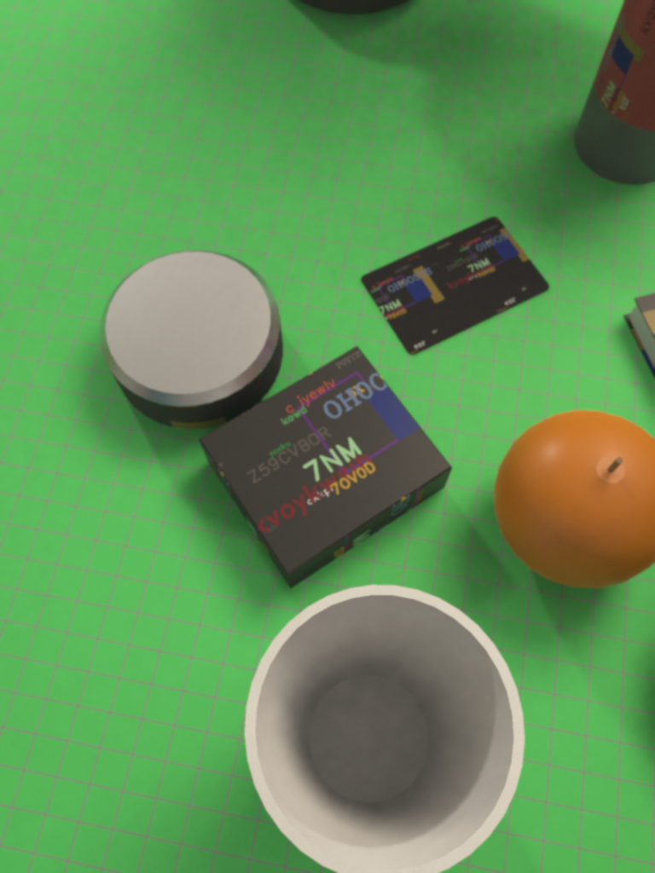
- What is the Euclidean distance between the box seen at [325, 465] and the card seen at [454, 285]?
(a) 512 millimetres
(b) 68 millimetres
(c) 133 millimetres
(d) 261 millimetres
- (c) 133 millimetres
- Estimate the distance between the camera and the surface at [220, 398].
(a) 352 millimetres
(b) 530 millimetres
- (a) 352 millimetres
- Depth to the box seen at [325, 465], please.
(a) 342 millimetres
(b) 196 millimetres
- (a) 342 millimetres
- Compute the depth of the cup seen at [384, 732] in camera coordinates.
(a) 1106 millimetres
(b) 322 millimetres
(c) 486 millimetres
(d) 733 millimetres
- (b) 322 millimetres
- the depth at the can seen at [193, 338]?
(a) 360 millimetres
(b) 704 millimetres
- (a) 360 millimetres
- Between the cup seen at [384, 732] and the can seen at [193, 338], what's the distance?
(a) 57 millimetres
(b) 192 millimetres
(c) 105 millimetres
- (b) 192 millimetres
